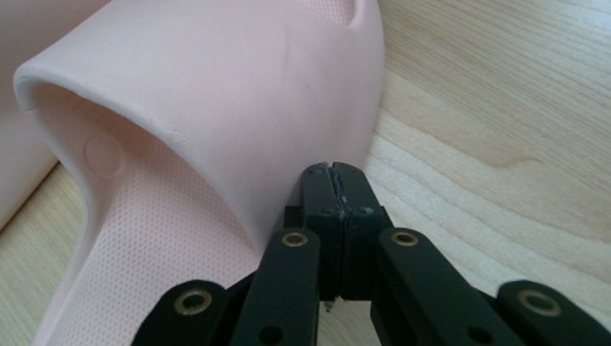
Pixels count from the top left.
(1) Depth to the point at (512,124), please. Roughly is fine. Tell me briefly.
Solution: The point at (512,124) is at a depth of 14 cm.
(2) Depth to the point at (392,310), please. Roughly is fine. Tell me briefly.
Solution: The point at (392,310) is at a depth of 7 cm.
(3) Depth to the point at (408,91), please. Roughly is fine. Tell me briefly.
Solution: The point at (408,91) is at a depth of 15 cm.
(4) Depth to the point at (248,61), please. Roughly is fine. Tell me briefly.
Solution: The point at (248,61) is at a depth of 9 cm.
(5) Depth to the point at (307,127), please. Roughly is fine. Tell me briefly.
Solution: The point at (307,127) is at a depth of 10 cm.
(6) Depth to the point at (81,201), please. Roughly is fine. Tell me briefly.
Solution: The point at (81,201) is at a depth of 16 cm.
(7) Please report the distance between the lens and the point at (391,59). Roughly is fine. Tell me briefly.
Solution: The point at (391,59) sits 15 cm from the camera.
